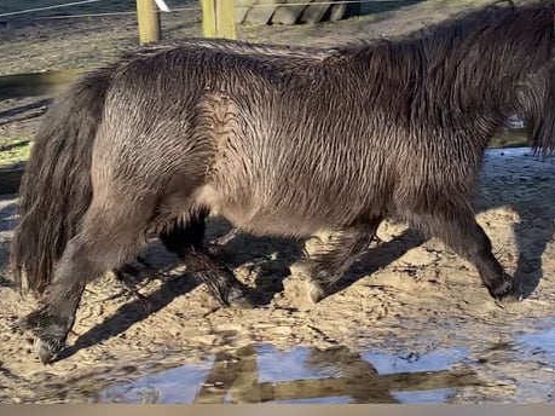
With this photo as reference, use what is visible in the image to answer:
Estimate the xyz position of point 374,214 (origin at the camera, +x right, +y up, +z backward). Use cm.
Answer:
(52, -4, -476)

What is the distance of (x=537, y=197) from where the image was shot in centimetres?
621

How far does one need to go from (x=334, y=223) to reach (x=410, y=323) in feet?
2.13

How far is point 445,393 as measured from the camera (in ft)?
12.8

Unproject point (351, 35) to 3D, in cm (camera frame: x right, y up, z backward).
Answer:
(100, 235, -1204)

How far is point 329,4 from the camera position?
1285cm

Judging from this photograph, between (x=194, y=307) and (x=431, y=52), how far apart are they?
1.90 meters

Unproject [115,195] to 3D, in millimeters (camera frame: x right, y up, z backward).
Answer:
(-765, 61, -4257)

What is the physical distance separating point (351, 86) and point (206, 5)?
1619mm

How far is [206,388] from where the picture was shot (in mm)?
4069

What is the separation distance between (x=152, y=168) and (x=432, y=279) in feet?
6.09

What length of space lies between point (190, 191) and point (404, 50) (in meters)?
1.38

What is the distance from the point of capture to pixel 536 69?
4664 millimetres

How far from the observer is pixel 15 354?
4.51 metres

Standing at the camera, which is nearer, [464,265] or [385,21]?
[464,265]

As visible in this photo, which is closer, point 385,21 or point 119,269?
point 119,269

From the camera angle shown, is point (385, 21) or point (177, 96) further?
point (385, 21)

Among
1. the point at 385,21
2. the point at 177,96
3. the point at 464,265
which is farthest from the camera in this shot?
the point at 385,21

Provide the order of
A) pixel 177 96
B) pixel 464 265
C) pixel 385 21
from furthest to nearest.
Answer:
pixel 385 21 → pixel 464 265 → pixel 177 96

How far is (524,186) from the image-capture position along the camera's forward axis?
6442 millimetres

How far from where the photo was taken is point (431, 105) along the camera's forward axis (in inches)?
183

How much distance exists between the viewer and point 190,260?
501cm

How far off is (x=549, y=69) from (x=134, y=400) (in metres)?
2.69
